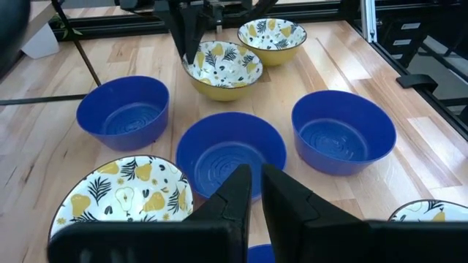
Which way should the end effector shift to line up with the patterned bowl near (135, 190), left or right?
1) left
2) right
1) left
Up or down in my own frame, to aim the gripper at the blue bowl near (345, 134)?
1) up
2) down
2) down
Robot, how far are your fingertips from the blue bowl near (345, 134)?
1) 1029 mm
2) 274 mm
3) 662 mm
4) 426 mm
2) 274 mm
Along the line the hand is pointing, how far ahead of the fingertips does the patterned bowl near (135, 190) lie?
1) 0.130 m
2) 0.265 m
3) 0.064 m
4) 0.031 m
1) 0.130 m
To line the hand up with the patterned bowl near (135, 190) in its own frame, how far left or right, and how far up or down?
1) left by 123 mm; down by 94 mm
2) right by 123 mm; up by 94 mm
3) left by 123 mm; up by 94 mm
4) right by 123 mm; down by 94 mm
1) left by 123 mm; down by 94 mm
